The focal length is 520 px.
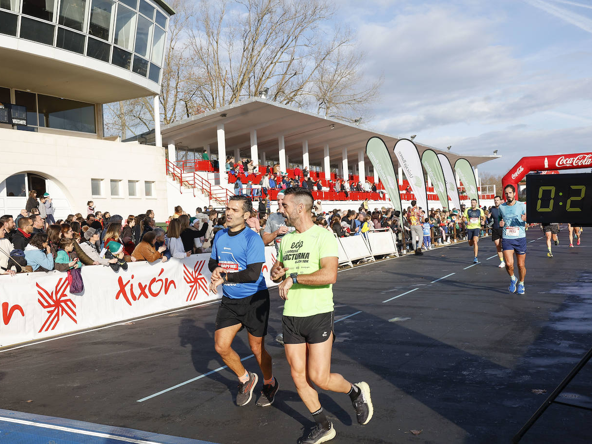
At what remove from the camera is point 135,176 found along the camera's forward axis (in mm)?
23849

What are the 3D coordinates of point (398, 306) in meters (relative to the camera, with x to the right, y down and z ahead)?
(1.89, 1.56, 9.64)

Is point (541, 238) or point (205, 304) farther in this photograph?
point (541, 238)

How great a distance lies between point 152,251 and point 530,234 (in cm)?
2927

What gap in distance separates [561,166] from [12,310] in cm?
2636

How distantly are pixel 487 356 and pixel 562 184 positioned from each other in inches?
105

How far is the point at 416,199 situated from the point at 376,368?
17.6 metres

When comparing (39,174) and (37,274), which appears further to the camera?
(39,174)

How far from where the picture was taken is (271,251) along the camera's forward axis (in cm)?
1475

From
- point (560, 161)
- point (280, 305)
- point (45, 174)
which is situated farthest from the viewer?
point (560, 161)

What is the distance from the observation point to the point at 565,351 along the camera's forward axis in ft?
20.0

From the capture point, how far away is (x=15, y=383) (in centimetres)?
603

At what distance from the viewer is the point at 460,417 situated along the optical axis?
430 cm

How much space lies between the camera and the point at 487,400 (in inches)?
184

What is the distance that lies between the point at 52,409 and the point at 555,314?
23.8 feet

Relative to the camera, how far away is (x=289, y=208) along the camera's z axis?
4133mm

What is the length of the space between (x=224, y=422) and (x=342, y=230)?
1384 centimetres

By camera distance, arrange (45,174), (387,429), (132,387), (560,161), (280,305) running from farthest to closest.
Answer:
1. (560,161)
2. (45,174)
3. (280,305)
4. (132,387)
5. (387,429)

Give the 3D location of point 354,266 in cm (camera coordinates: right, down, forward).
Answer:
(198, 153, 1785)

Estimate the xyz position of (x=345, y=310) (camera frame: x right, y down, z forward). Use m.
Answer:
(0.90, 1.60, 9.49)

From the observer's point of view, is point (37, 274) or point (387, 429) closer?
point (387, 429)

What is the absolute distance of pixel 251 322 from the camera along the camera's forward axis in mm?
4855

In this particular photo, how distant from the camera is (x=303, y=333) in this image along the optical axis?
13.1 feet
